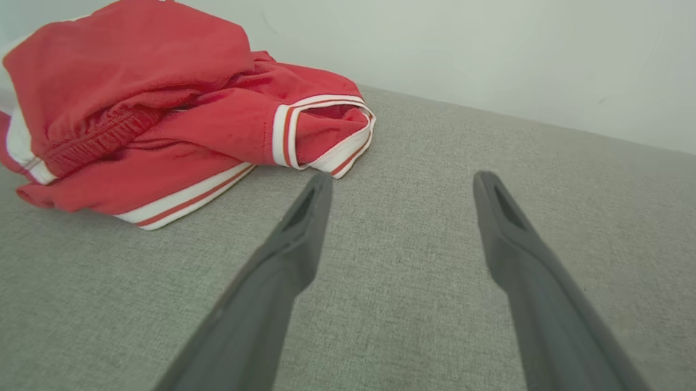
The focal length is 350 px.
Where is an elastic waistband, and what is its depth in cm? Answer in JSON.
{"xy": [91, 142], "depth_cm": 20.2}
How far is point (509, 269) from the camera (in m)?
0.081
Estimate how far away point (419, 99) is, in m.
0.445
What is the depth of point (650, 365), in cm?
19.1
